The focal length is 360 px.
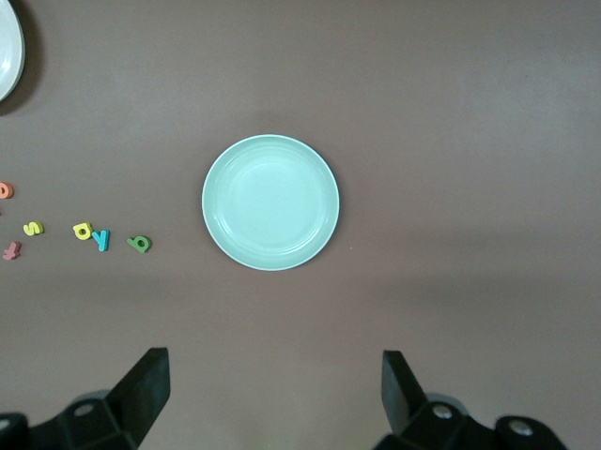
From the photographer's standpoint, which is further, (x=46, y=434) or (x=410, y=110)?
(x=410, y=110)

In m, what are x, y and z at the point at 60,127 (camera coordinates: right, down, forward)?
(-0.362, -0.149, 0.537)

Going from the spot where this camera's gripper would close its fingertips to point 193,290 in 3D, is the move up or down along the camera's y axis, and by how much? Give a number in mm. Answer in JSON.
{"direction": "down", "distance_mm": 43}

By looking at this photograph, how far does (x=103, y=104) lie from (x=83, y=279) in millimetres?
281

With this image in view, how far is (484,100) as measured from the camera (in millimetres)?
505

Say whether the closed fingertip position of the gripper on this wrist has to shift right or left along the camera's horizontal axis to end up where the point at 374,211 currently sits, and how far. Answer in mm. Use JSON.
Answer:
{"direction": "right", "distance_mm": 118}

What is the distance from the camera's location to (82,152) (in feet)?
1.784

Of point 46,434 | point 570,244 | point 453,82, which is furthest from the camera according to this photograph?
point 570,244

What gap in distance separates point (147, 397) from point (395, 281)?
1.578 feet

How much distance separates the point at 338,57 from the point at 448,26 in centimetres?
15.3

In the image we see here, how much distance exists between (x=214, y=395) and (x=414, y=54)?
0.623m

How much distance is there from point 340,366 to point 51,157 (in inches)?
22.08

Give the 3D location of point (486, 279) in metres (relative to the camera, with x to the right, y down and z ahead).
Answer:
(0.285, 0.083, 0.559)

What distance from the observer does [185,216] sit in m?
0.558

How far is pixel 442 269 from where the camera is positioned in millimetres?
559

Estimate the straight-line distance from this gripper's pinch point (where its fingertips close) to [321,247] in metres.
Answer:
0.375

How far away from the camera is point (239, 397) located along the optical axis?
0.621 m

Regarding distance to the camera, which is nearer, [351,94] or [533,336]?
[351,94]

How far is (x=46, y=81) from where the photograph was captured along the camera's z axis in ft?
1.720

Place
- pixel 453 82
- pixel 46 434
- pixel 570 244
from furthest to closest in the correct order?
pixel 570 244 → pixel 453 82 → pixel 46 434

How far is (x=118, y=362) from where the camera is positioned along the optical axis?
0.617m

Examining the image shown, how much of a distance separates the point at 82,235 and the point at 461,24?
63.5 centimetres

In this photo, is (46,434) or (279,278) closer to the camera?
(46,434)

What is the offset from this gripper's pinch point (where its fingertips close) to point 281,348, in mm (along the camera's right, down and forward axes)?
(-25, 141, 435)

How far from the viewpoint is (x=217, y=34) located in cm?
50.1

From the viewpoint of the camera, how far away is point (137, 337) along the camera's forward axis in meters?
0.605

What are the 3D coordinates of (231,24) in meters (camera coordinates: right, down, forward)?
(-0.099, -0.279, 0.498)
